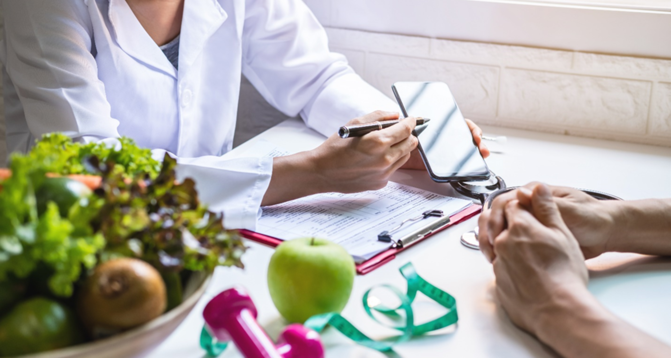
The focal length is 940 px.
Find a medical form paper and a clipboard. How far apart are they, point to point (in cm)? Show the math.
Medical form paper: pixel (355, 216), depth ≈ 99.2 cm
Clipboard: pixel (382, 254), depth ≈ 90.5 cm
Gap across the image ≈ 4.1 cm
Depth gap = 99.2 − 90.5 = 8.7 cm
Straight-line distance = √(gap across the image² + depth gap²) = √(4.1² + 8.7²) = 9.6 cm
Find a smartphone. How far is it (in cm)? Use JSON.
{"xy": [441, 131], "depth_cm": 111.3}
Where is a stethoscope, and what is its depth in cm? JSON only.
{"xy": [495, 190], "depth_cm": 101.1}
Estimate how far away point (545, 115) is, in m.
1.352
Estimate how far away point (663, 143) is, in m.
1.289
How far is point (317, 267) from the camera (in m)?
0.778
